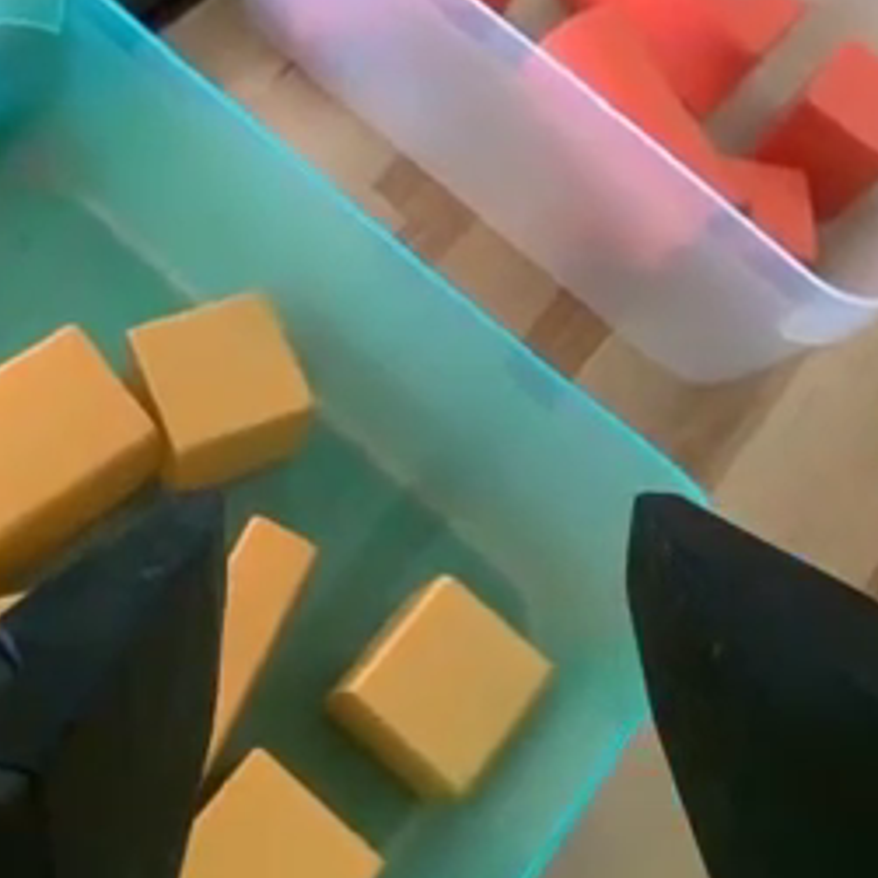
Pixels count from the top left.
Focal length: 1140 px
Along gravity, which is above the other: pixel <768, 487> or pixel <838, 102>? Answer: It's pixel <838, 102>.
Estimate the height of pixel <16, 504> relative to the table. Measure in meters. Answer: It's 0.031 meters up.
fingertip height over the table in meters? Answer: The drop is 0.137 meters.
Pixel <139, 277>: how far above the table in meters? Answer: Its height is 0.000 meters.
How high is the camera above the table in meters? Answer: The camera is at 0.240 meters.
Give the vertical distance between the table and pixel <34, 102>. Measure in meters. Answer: Its height is 0.022 meters.
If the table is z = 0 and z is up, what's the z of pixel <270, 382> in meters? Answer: Its height is 0.031 meters.
